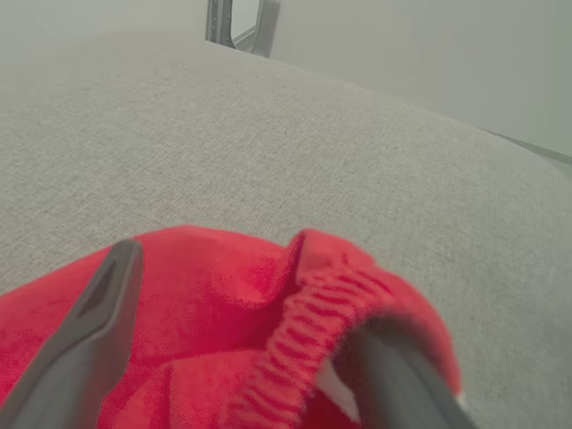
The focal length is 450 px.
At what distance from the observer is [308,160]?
12.00 inches

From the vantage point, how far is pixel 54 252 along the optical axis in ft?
0.628

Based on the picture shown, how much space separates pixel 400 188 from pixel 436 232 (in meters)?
0.042

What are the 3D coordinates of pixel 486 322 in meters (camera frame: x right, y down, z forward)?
(0.098, 0.053, 0.233)

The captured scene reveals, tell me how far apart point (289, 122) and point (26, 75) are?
209 millimetres

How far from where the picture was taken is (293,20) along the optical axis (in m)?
1.089

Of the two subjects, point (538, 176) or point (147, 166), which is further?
point (538, 176)

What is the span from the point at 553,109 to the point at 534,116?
35mm

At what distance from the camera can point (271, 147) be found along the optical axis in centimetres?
30.8

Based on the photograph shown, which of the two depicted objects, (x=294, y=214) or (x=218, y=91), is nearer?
(x=294, y=214)

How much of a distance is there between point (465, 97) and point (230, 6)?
24.41 inches

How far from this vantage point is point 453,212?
294mm

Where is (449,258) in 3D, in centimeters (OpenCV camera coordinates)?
(9.0, 2.4, 26.0)

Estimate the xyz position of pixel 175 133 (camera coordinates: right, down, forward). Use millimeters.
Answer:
(-74, -55, 297)

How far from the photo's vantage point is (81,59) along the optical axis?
1.225ft

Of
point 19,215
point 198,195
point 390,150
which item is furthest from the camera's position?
point 390,150

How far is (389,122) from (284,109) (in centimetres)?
9.0

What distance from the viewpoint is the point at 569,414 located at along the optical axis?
0.208 metres

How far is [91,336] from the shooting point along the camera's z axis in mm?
74

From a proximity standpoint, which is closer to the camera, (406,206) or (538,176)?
(406,206)

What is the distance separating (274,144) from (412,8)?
833mm

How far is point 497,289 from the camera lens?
25.3cm

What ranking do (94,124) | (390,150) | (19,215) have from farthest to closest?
(390,150), (94,124), (19,215)
